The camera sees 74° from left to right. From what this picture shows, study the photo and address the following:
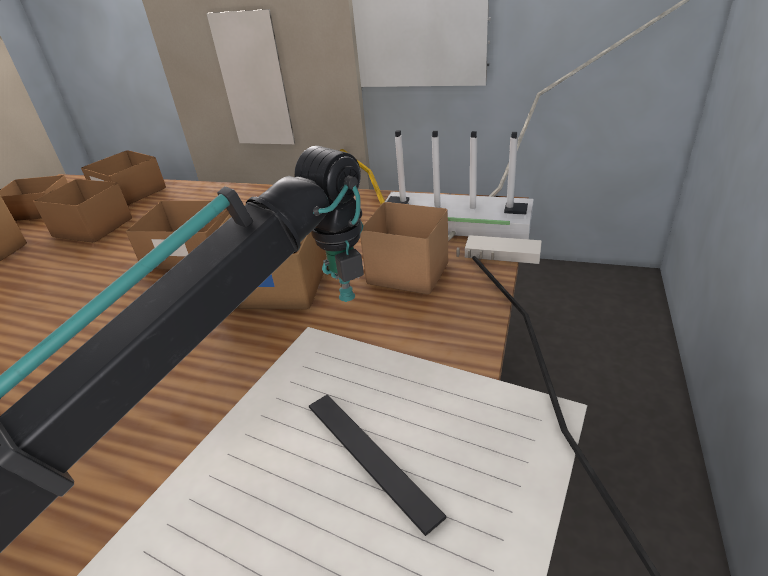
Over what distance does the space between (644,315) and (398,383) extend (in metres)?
1.72

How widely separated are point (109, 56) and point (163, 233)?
199.3 centimetres

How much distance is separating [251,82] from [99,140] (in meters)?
1.59

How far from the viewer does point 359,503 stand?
36.03 inches

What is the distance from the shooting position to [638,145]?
236.8 centimetres

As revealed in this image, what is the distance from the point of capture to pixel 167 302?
1.708ft

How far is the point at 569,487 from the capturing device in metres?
1.71

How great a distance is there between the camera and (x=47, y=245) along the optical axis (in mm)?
1867

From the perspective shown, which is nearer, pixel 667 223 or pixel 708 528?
pixel 708 528

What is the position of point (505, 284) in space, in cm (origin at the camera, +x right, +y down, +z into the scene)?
(34.1, -1.0, 142.8)

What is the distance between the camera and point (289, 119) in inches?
92.83

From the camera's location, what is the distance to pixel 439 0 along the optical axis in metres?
2.21

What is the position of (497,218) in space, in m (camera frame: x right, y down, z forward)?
(0.361, -0.221, 1.619)

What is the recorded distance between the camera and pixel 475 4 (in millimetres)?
2179

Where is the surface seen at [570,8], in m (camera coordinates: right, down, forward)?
(0.784, -1.174, 2.138)

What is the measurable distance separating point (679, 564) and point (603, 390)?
0.68 m

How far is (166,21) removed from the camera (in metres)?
2.27

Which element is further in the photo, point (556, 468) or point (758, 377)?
point (758, 377)

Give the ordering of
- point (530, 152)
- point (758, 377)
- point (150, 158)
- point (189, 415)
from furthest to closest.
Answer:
1. point (530, 152)
2. point (150, 158)
3. point (758, 377)
4. point (189, 415)

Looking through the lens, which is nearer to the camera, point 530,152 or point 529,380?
point 529,380

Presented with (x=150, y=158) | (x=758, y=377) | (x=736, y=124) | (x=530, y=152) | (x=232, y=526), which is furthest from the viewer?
(x=530, y=152)

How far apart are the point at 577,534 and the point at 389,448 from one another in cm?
93.6

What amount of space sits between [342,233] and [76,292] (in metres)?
1.29
